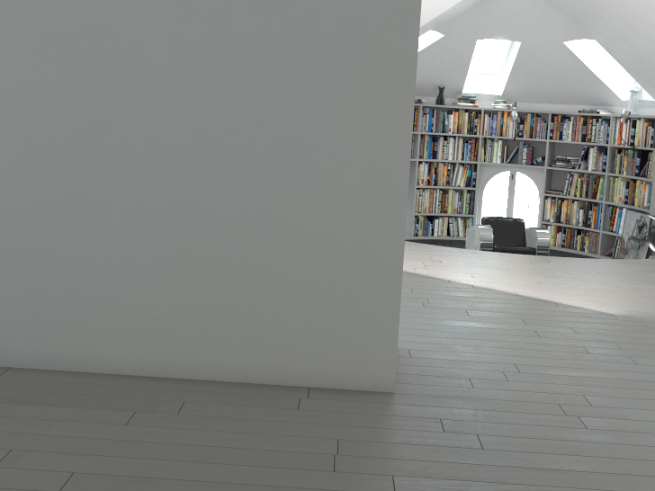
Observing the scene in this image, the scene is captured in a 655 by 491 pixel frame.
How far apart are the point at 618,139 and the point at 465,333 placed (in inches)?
270

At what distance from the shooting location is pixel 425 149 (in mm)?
11271

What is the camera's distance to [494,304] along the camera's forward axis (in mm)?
5204

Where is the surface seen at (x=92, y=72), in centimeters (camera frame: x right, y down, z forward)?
(-98, -72, 327)

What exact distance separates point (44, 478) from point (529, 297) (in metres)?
3.74

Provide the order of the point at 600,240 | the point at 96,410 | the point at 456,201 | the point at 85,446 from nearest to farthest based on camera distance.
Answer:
1. the point at 85,446
2. the point at 96,410
3. the point at 600,240
4. the point at 456,201

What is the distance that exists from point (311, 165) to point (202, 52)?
0.65m

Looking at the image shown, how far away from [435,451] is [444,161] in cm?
874

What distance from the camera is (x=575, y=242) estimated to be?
36.2 feet

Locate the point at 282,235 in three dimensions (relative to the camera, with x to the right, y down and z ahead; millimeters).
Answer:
(-187, -45, 3361)

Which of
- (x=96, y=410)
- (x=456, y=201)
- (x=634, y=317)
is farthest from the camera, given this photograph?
(x=456, y=201)

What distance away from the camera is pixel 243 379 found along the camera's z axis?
11.4 feet

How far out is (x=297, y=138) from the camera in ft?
10.8

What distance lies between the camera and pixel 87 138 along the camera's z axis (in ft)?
10.9

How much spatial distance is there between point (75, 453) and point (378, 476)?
1.01 meters

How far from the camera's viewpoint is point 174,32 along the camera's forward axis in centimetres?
323

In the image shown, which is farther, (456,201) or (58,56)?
(456,201)

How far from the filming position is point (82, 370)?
3.48m

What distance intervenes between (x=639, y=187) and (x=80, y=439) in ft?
28.9

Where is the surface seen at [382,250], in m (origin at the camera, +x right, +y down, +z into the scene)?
(0.23, 0.02, 3.36)

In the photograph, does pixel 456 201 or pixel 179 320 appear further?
pixel 456 201

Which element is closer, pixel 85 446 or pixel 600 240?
pixel 85 446

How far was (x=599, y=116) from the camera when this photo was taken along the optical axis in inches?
424
